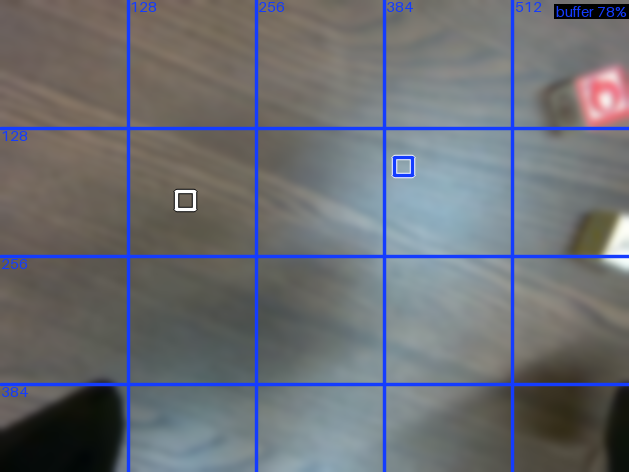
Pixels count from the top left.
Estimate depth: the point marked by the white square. About 0.285 metres.
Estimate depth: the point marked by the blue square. Close to 0.284 metres.
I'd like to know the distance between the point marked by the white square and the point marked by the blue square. Just about 0.134 metres.
